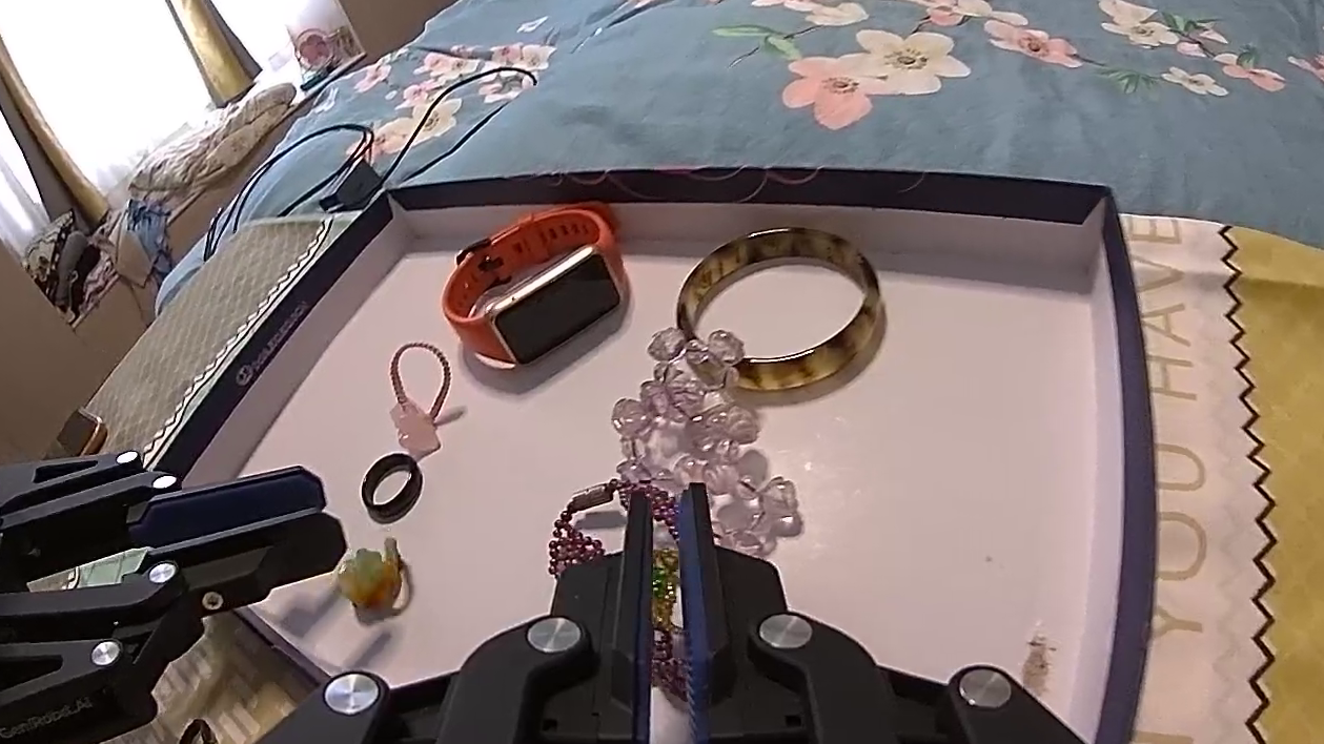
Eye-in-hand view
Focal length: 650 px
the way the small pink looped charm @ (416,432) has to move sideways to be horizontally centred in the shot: right.
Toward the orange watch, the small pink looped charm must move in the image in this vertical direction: up.
